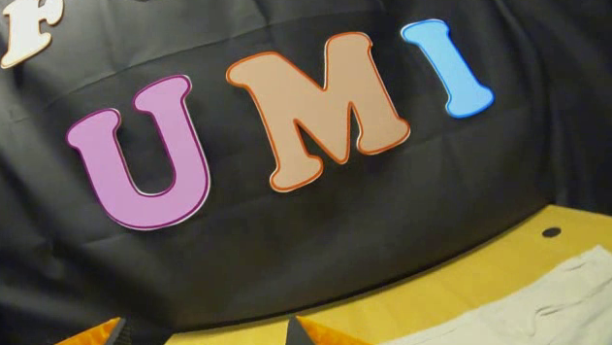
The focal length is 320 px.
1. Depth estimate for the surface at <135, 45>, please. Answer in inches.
around 20.2 in
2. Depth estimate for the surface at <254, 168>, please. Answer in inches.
around 21.7 in
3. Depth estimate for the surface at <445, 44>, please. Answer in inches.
around 25.5 in
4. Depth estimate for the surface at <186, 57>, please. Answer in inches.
around 20.9 in
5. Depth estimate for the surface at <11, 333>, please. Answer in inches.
around 16.0 in
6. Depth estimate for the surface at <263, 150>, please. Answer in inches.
around 21.9 in
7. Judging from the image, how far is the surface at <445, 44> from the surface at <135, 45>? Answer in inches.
around 27.8 in
